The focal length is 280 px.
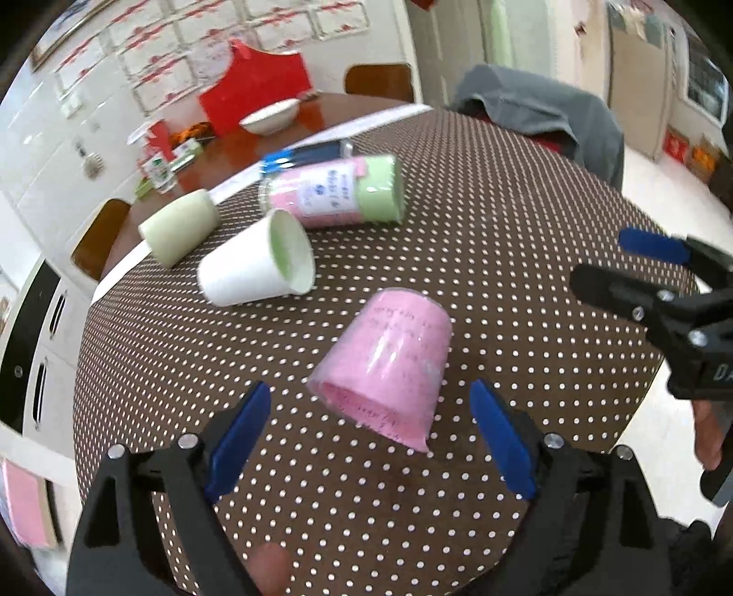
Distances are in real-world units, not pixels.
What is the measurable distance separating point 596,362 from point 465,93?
0.79 m

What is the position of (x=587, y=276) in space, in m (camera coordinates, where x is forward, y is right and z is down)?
(0.096, 0.096, -0.013)

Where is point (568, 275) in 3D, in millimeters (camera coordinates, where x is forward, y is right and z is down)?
(199, 174, -27)

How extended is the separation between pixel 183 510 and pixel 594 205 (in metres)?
0.41

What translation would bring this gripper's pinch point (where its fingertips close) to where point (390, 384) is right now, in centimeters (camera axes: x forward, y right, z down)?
(-0.9, 1.0, 0.0)

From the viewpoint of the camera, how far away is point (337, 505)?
5.54 inches

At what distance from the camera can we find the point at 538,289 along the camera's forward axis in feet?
0.65

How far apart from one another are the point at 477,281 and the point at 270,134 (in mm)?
676

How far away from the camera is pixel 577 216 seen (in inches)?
9.28

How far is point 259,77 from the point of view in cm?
71.4

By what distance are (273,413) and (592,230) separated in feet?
1.14

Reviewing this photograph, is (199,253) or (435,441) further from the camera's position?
(199,253)

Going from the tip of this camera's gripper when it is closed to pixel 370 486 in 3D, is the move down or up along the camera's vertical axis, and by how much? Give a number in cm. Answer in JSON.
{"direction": "down", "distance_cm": 7.3}

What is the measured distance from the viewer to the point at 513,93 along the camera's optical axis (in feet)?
1.61

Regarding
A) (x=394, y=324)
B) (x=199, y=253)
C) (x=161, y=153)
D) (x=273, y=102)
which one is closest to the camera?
(x=394, y=324)

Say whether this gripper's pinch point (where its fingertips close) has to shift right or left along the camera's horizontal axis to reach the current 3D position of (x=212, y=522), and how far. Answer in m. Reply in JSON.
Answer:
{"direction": "left", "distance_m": 0.034}

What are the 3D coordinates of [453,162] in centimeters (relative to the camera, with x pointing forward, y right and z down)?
(32.9, 11.3, -19.2)

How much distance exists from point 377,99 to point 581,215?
0.63m

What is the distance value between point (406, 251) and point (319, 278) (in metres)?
0.08

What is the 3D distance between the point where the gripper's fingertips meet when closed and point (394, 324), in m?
0.03

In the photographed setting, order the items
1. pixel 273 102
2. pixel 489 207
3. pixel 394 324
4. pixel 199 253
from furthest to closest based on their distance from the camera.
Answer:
pixel 273 102, pixel 199 253, pixel 489 207, pixel 394 324

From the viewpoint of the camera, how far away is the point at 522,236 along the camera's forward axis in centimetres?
23.5

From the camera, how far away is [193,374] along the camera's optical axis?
0.22 metres

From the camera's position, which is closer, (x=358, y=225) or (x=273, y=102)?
(x=358, y=225)

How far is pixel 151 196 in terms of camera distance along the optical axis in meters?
0.63

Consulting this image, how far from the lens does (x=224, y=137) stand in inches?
30.92

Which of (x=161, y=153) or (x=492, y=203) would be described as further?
(x=161, y=153)
